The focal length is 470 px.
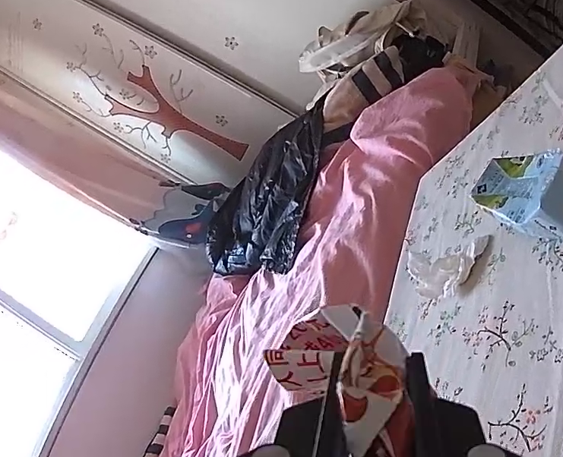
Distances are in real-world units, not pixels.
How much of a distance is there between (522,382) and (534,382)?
1.1cm

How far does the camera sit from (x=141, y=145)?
2061 millimetres

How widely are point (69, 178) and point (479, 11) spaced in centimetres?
154.8

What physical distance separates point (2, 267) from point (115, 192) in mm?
622

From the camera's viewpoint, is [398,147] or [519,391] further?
[398,147]

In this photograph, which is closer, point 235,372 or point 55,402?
point 235,372

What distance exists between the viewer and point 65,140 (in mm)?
1788

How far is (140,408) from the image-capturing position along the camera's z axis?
155.9cm

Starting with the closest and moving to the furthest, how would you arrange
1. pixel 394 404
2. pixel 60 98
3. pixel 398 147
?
1. pixel 394 404
2. pixel 398 147
3. pixel 60 98

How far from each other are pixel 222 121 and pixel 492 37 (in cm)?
103.7

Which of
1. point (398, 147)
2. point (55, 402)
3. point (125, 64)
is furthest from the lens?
point (125, 64)

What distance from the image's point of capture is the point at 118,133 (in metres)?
2.06

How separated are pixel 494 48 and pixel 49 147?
1656 mm

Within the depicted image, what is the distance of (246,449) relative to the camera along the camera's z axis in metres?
0.55

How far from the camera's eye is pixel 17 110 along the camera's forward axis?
5.833 feet

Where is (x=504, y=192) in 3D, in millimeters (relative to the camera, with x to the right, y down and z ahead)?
(173, -30, 337)

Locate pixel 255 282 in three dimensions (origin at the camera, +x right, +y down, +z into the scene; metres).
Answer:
(-0.059, 0.120, 1.040)

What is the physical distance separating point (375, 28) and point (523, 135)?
32.49 inches

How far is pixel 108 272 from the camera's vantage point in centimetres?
186.1

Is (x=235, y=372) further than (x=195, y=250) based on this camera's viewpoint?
No

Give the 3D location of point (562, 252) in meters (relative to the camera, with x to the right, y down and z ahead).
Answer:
(0.192, 0.015, 0.280)

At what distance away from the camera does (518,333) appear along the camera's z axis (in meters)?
0.28

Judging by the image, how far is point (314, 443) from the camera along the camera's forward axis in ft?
0.26
